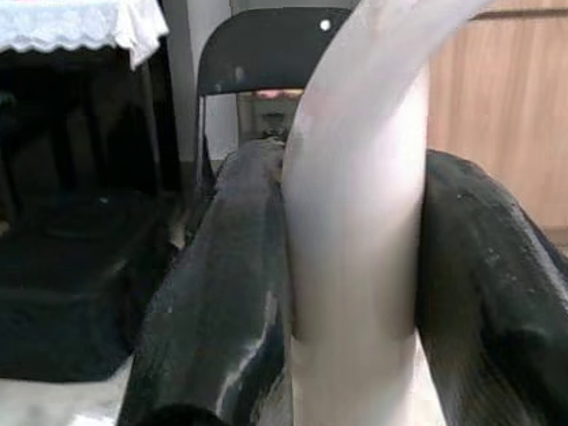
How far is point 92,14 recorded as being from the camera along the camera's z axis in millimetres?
1241

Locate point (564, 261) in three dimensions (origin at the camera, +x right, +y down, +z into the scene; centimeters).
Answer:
(3.2, 0.6, 6.4)

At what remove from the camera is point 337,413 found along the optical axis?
9.0 centimetres

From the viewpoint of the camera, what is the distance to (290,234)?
0.260ft

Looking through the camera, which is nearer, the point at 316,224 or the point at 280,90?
the point at 316,224

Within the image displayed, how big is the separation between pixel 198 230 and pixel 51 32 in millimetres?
1376

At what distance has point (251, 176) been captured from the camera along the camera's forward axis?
0.074m

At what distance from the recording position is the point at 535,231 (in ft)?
0.231

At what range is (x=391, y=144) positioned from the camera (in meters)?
0.071

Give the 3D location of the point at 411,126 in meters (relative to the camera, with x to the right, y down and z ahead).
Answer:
(0.017, -0.012, 0.072)

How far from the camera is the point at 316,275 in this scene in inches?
3.19

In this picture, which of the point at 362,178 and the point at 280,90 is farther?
the point at 280,90

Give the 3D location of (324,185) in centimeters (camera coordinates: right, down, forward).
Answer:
(0.5, -0.4, 7.3)

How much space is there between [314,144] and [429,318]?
30mm

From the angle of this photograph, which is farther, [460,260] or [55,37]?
[55,37]

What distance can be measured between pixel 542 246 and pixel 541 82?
4.808ft

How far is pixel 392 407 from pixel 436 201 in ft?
0.121

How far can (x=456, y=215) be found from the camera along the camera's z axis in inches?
2.81

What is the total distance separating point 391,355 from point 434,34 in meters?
0.049

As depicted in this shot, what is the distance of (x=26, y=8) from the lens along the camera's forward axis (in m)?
1.249
